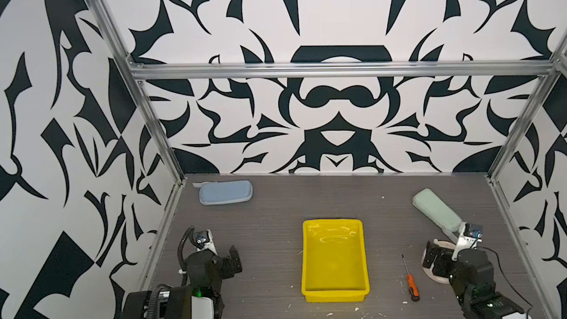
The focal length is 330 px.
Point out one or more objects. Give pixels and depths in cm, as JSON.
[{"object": "yellow plastic bin", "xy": [334, 267], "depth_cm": 100.4}]
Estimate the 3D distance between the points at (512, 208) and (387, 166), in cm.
46.6
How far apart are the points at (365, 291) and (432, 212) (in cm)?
39.1
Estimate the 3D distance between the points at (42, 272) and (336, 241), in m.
0.720
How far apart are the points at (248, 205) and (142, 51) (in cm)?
53.8
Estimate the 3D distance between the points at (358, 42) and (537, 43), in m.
0.496
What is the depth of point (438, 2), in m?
0.837
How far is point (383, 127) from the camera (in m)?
1.132
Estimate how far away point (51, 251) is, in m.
0.695
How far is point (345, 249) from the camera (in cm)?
104.1
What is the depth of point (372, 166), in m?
1.254
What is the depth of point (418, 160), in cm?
124.5
